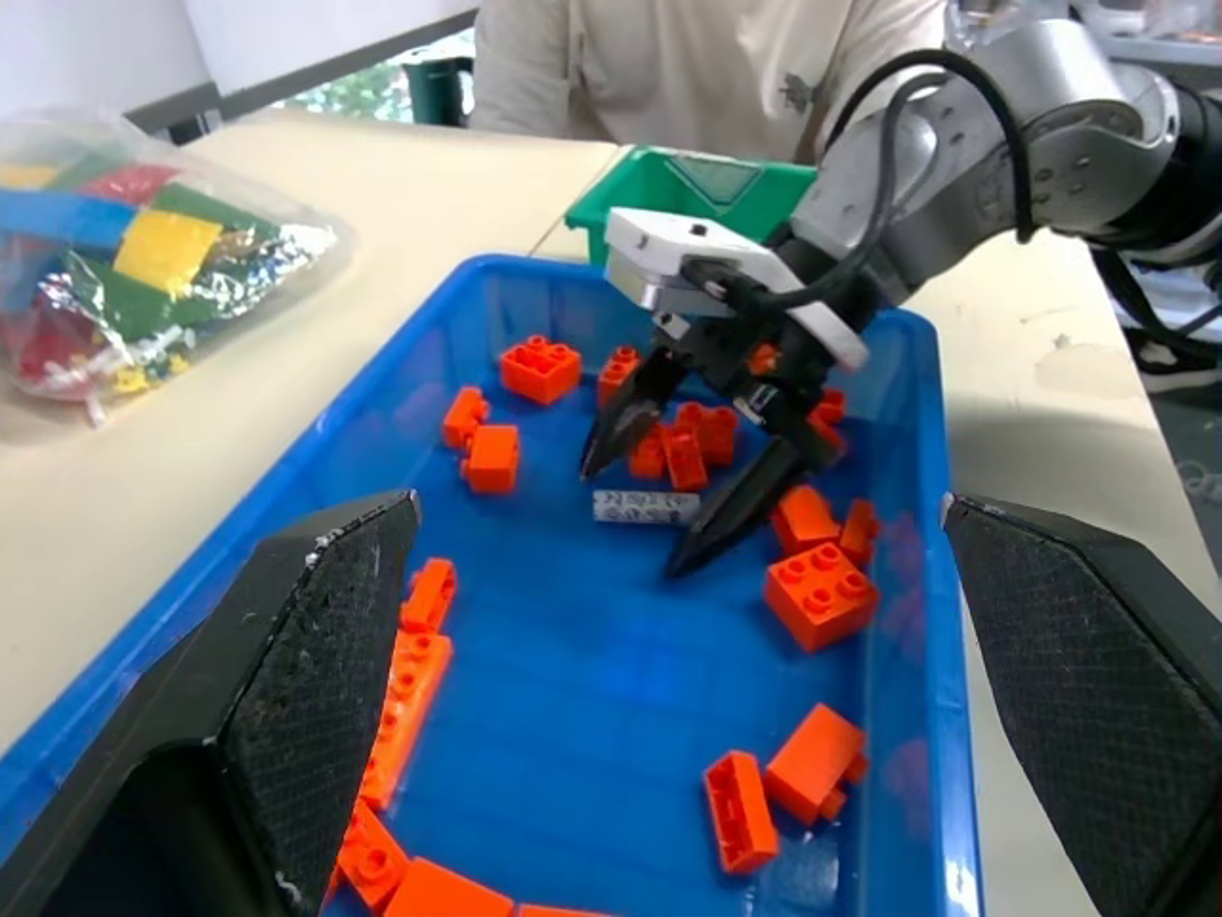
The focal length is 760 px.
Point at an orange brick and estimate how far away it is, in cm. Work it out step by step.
Position in the image: (821, 755)
Opposite edges: (787, 811), (852, 724)
Size in pixels = √((852 - 787)² + (811 - 724)²) = 109 px
Physical size ≈ 3.3 cm
Depth = focal length · physical size / size in pixels = 760 · 3.3 / 109 = 23.0 cm
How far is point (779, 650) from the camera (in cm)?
27.1
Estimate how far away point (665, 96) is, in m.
0.832
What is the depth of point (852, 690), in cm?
25.6
